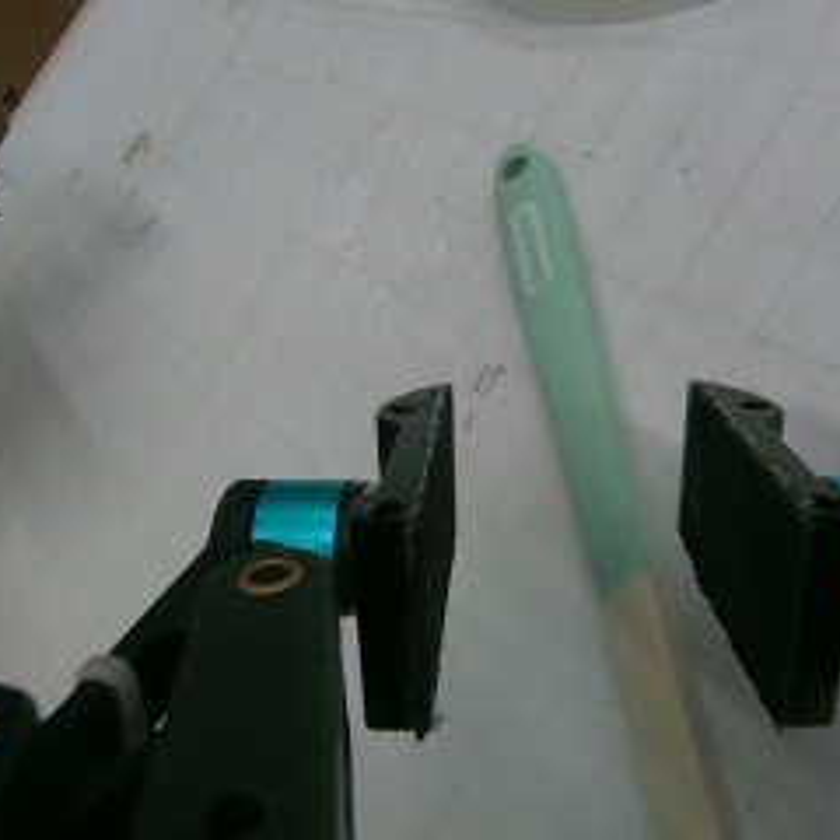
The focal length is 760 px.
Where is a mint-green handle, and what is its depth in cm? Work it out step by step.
Location: (540, 250)
Edges: (540, 378), (604, 360)
Size in pixels = √((604 − 540)² + (378 − 360)²) = 66 px
Physical size ≈ 1.4 cm
Depth = focal length × physical size ÷ size in pixels = 760 × 1.4 ÷ 66 = 16.1 cm
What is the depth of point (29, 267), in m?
0.34
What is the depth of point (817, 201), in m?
0.13
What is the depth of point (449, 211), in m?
0.19
